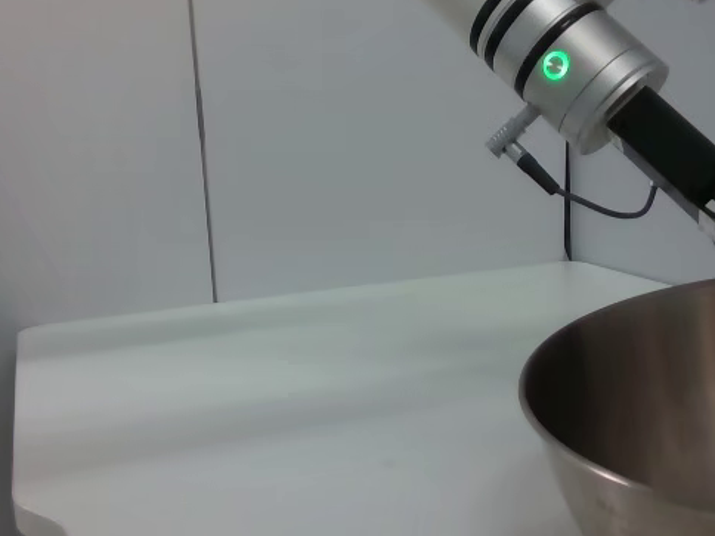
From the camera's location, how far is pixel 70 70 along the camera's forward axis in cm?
82.4

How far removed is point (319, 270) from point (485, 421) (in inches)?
14.77

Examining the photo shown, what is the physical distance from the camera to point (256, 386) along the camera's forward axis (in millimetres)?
690

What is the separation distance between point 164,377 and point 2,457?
0.850 ft

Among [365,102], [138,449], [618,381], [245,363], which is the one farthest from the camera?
[365,102]

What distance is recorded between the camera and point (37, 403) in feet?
2.199

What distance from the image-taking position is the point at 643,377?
0.469 meters

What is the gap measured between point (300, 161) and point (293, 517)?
491 mm

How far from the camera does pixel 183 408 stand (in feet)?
2.133

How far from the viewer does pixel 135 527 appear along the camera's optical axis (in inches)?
19.12

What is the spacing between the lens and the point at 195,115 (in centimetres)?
87.2

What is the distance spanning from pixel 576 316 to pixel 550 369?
1.345 feet

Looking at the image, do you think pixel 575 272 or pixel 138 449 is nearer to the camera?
pixel 138 449

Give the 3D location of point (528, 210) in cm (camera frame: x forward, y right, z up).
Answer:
(102.3, 19.5, 6.6)

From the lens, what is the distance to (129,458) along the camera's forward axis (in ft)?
1.876

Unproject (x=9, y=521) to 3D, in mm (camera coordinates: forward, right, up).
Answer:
(882, -341, -250)

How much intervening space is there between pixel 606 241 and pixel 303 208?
1.106 ft

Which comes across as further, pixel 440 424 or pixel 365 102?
pixel 365 102

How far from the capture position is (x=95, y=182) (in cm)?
85.0

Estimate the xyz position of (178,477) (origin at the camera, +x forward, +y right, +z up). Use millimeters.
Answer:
(541, -109, -127)

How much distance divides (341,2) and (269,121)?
13.9 centimetres

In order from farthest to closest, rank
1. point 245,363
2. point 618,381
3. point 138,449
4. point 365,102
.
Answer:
point 365,102 > point 245,363 > point 138,449 > point 618,381

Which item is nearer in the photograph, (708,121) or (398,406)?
(398,406)
